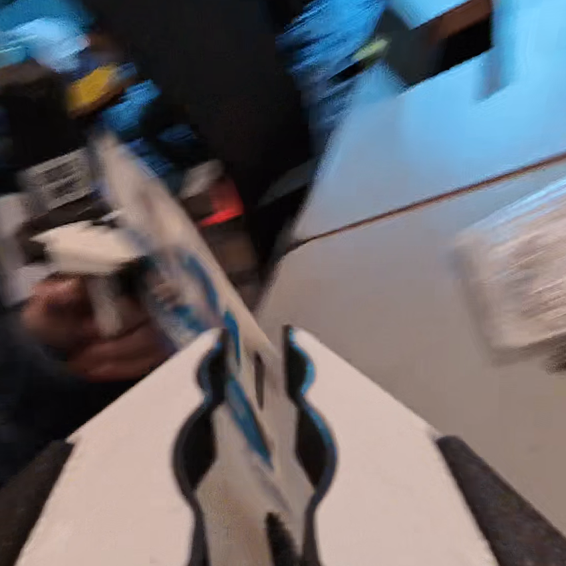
**Question:** Find the distance between the sheet at (x=249, y=426) and the camera. (in cm) Answer in a sentence.
**Answer:** The camera is 17.6 centimetres from the sheet at (x=249, y=426).

**Question:** Which one's further back, pixel (x=388, y=436) or pixel (x=230, y=66)? Answer in a sentence.
**Answer:** It would be pixel (x=230, y=66).

**Question:** Could you estimate how far pixel (x=163, y=177) is from the camera? (in cm) Tell me briefly.
**Answer:** Depth: 397.5 centimetres.

